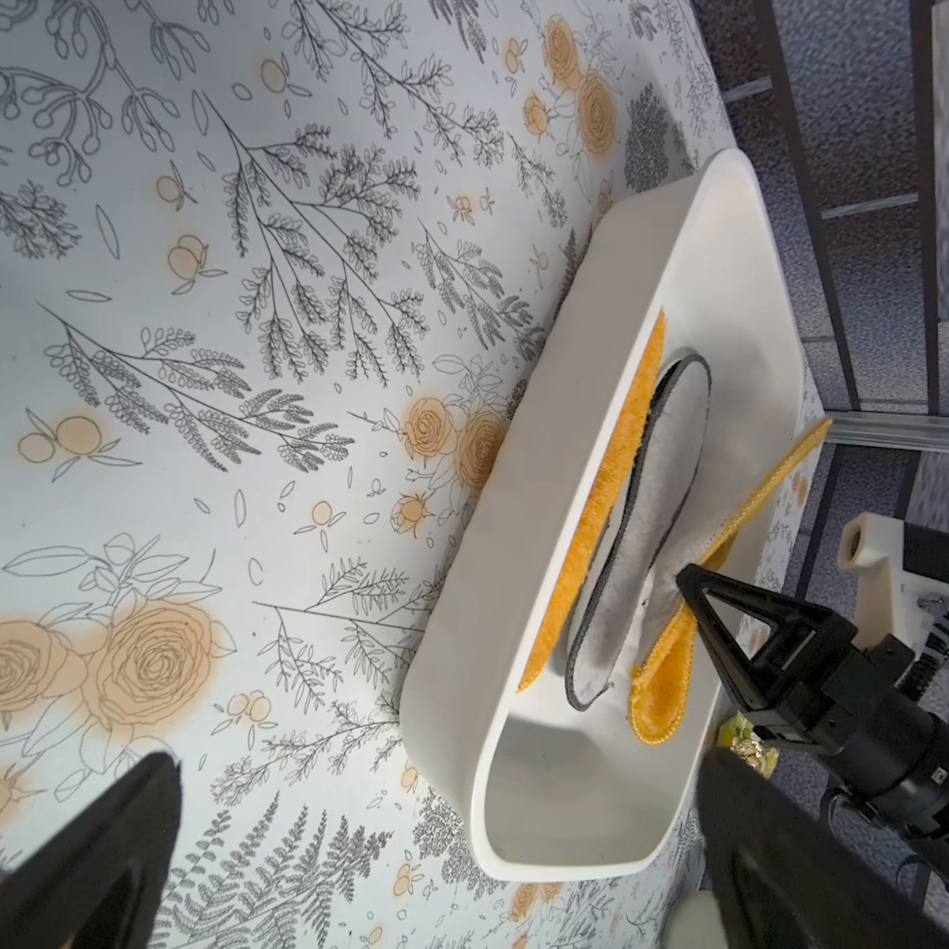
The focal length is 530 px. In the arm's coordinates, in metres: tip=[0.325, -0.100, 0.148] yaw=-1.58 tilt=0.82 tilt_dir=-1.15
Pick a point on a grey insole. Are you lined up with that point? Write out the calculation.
Grey insole: at (669, 452)
Where the gripper would land if it went straight down: (177, 583)
Offset right in the image ≈ 0.331 m
Offset up in the image ≈ 0.015 m
Image right, in the arm's axes = (cos(yaw), sin(yaw)) = (cos(-1.58), sin(-1.58)) = (-0.009, -1.000)
Image up, in the arm's axes = (-sin(yaw), cos(yaw)) = (1.000, -0.009)
Move = offset right · image right + offset up · image up = 0.331 · (-0.009, -1.000) + 0.015 · (1.000, -0.009) = (0.012, -0.331) m
Target = tip + move = (0.325, -0.100) + (0.012, -0.331) = (0.337, -0.431) m
Length of the move = √(0.012² + (-0.331)²) = 0.331 m
Lined up (within 0.02 m)? 0.331 ≥ 0.02, so no
